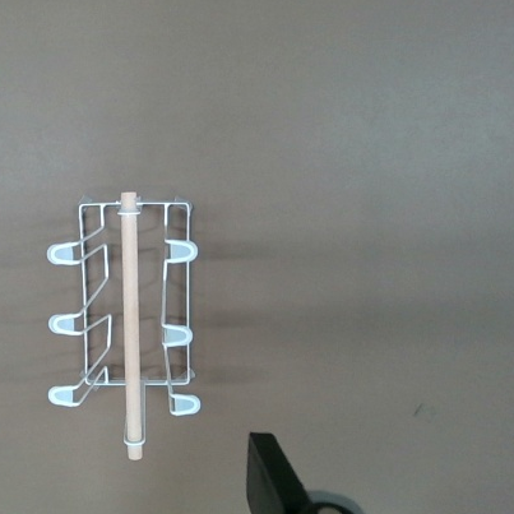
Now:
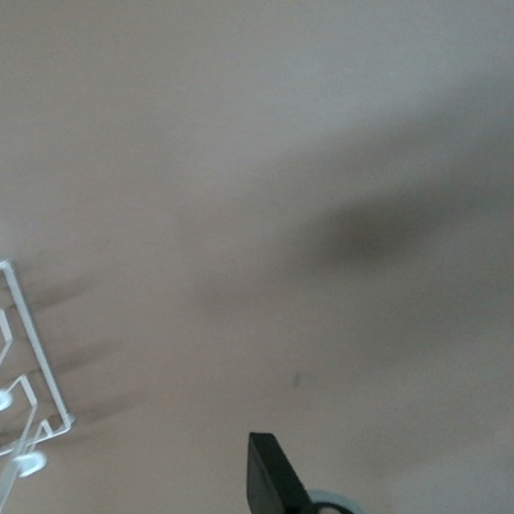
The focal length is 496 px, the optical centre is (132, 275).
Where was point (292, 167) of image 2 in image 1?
[499, 204]
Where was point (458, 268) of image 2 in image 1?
out of view
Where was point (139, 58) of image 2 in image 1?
[393, 43]
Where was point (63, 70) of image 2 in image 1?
[312, 31]
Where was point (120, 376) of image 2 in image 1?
[253, 350]
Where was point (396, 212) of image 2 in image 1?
out of view
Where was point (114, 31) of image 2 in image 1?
[378, 7]
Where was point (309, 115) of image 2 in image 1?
out of view
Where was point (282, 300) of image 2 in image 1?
[436, 329]
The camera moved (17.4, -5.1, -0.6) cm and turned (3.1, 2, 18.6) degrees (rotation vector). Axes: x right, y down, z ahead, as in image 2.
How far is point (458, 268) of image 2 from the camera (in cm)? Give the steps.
In image 1: out of view, so can't triangulate
Estimated depth ≈ 63.3 cm
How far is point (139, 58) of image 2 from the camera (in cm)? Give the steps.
In image 1: (393, 43)
Lens distortion: small
Corrected for the turn = (393, 43) rotated by (-3.1, -2, -18.6) degrees = (286, 13)
Disparity in x = 286 - 139 = 147 px
Pixels from centre = 286 - 132 = 154 px
Depth = (focal length × move right - pixels from centre × move ahead) / disparity = (496 × 17.4 - 154 × (-0.6)) / 147 = (8630.4 - (-92.4)) / 147 = 8722.8 / 147 = 59.3 cm
